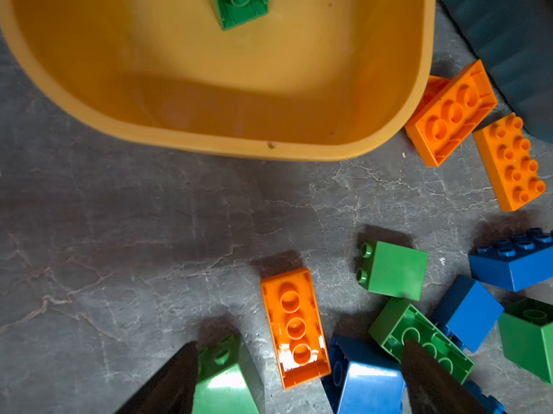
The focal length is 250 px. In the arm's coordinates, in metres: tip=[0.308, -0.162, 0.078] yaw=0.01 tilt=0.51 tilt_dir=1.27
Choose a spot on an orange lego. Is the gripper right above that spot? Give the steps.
Orange lego: pixel (287, 290)
Where the gripper would land: (281, 304)
Offset right in the picture ≈ 0.004 m
Offset up in the picture ≈ 0.009 m
Picture right, in the arm's axes = (cos(yaw), sin(yaw)) = (cos(0.01), sin(0.01)) = (1.000, 0.010)
Picture up, in the arm's axes = (-sin(yaw), cos(yaw)) = (-0.010, 1.000)
Move = offset right · picture right + offset up · picture up = 0.004 · (1.000, 0.010) + 0.009 · (-0.010, 1.000) = (0.004, 0.009) m
New position = tip + move = (0.308, -0.162) + (0.004, 0.009) = (0.312, -0.153) m
Length of the move = √(0.004² + 0.009²) = 0.010 m
Lined up (within 0.02 m)? 0.010 < 0.02, so yes
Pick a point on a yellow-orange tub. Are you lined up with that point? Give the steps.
Yellow-orange tub: pixel (304, 85)
Where the gripper would land: (281, 304)
Offset right in the picture ≈ 0.015 m
Offset up in the picture ≈ 0.133 m
Picture right, in the arm's axes = (cos(yaw), sin(yaw)) = (cos(0.01), sin(0.01)) = (1.000, 0.010)
Picture up, in the arm's axes = (-sin(yaw), cos(yaw)) = (-0.010, 1.000)
Move = offset right · picture right + offset up · picture up = 0.015 · (1.000, 0.010) + 0.133 · (-0.010, 1.000) = (0.014, 0.133) m
New position = tip + move = (0.308, -0.162) + (0.014, 0.133) = (0.322, -0.029) m
Length of the move = √(0.014² + 0.133²) = 0.134 m
Lined up (within 0.02 m)? 0.134 ≥ 0.02, so no
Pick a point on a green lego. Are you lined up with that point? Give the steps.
Green lego: pixel (540, 329)
Where the gripper would land: (281, 304)
Offset right in the picture ≈ 0.173 m
Offset up in the picture ≈ -0.019 m
Picture right, in the arm's axes = (cos(yaw), sin(yaw)) = (cos(0.01), sin(0.01)) = (1.000, 0.010)
Picture up, in the arm's axes = (-sin(yaw), cos(yaw)) = (-0.010, 1.000)
Move = offset right · picture right + offset up · picture up = 0.173 · (1.000, 0.010) + (-0.019) · (-0.010, 1.000) = (0.173, -0.017) m
New position = tip + move = (0.308, -0.162) + (0.173, -0.017) = (0.481, -0.179) m
Length of the move = √(0.173² + (-0.017)²) = 0.174 m
Lined up (within 0.02 m)? 0.174 ≥ 0.02, so no
